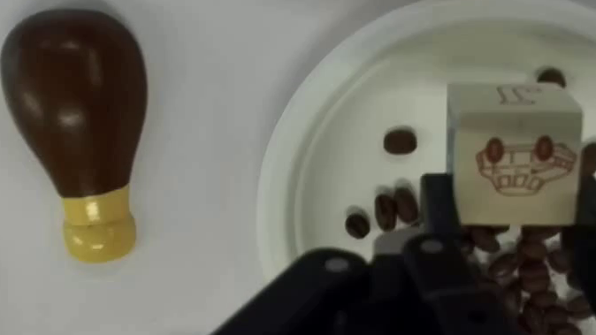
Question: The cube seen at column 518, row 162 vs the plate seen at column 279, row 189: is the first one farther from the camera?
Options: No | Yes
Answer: No

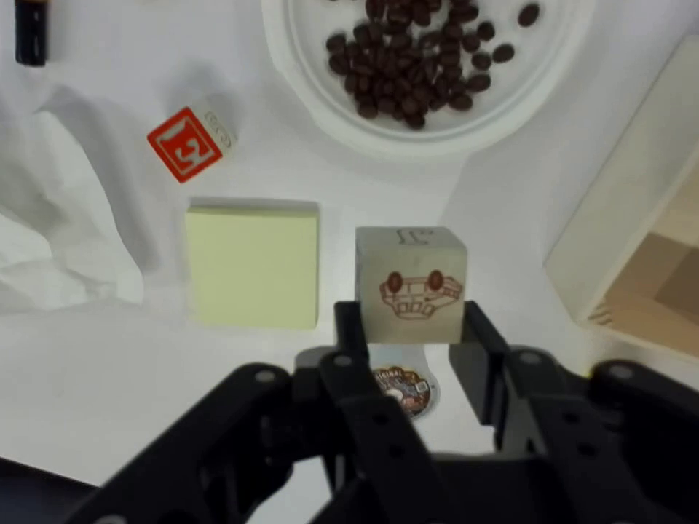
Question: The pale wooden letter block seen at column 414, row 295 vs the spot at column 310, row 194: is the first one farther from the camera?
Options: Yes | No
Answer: No

